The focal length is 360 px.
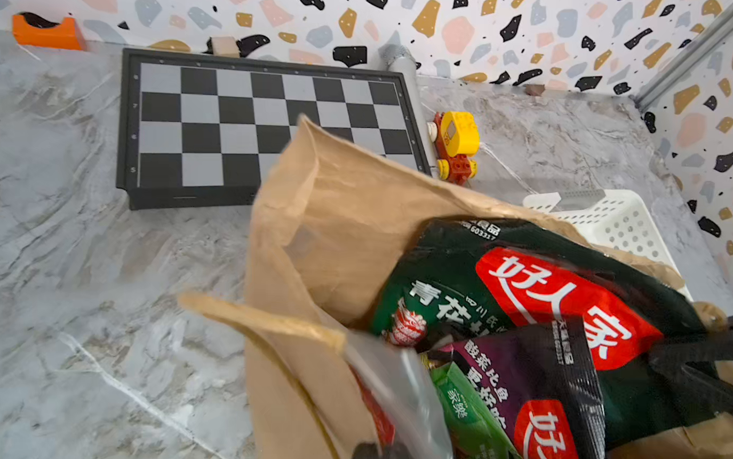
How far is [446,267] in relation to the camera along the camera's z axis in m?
0.19

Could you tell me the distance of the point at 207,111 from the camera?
433 mm

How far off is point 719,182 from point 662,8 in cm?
32.2

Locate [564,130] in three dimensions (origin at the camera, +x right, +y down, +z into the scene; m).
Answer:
(0.365, -0.167, 0.653)

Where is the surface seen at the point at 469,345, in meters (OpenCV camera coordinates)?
(0.056, 0.059, 0.186)

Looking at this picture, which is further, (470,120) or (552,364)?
(470,120)

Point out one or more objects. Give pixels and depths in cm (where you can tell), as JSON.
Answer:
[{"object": "yellow-red toy", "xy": [455, 141], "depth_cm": 49.7}, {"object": "clear pouch", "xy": [405, 397]}]

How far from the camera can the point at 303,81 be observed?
49.0 cm

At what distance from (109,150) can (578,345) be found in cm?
49.0

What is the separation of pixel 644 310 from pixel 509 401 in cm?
8.4

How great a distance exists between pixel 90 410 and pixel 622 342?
41.7 cm

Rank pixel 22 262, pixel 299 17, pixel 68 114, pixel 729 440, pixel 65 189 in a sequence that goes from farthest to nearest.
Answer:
pixel 299 17, pixel 68 114, pixel 65 189, pixel 22 262, pixel 729 440

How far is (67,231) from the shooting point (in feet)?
1.25

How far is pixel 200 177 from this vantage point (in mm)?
396

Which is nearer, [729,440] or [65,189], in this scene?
[729,440]

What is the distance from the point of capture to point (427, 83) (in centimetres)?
61.7

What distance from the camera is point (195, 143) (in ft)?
1.35

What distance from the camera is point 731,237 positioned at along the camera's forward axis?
0.64m
